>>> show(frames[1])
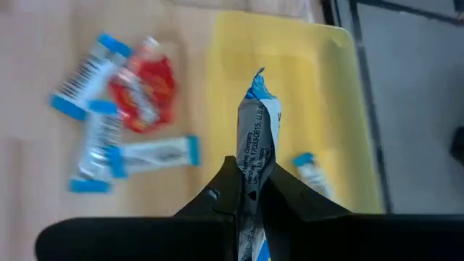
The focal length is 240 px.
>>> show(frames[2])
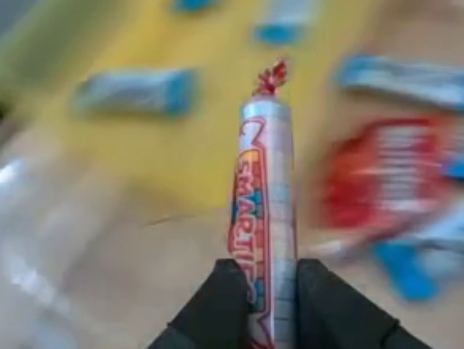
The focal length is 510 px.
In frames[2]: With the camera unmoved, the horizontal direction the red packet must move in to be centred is left.
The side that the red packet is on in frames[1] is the left.
